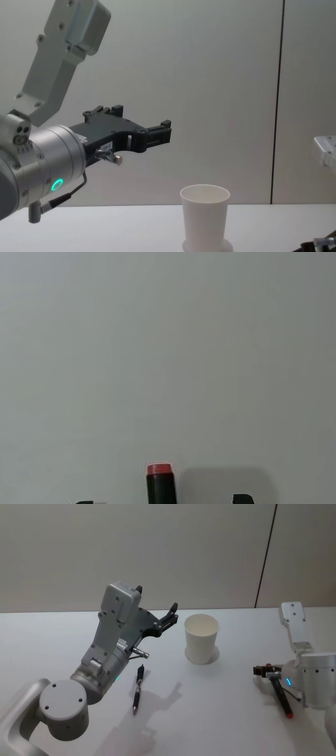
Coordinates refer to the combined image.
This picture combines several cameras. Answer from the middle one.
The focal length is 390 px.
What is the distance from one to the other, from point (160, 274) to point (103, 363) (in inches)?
2.97

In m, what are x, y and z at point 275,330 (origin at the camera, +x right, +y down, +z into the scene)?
(0.072, -0.032, 0.268)

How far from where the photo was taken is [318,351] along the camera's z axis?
26.7cm

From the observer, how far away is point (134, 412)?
0.785ft

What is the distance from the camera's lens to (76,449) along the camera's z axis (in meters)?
0.229

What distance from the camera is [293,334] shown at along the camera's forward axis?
0.268m

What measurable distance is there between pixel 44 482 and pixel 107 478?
0.119ft

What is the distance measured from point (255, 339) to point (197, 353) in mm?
41

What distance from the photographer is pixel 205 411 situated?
0.245 m

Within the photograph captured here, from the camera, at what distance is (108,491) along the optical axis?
0.734 feet

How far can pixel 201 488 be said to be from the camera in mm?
231

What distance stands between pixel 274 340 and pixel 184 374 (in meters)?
0.067

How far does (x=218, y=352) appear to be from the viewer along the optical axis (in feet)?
0.844

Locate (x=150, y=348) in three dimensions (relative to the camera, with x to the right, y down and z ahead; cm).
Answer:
(-1.2, -1.8, 25.2)

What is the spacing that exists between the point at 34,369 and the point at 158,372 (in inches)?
3.02

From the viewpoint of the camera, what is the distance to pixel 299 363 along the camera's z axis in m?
0.262

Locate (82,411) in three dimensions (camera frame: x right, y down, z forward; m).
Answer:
(-0.052, 0.021, 0.236)

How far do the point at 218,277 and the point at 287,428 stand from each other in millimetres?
113
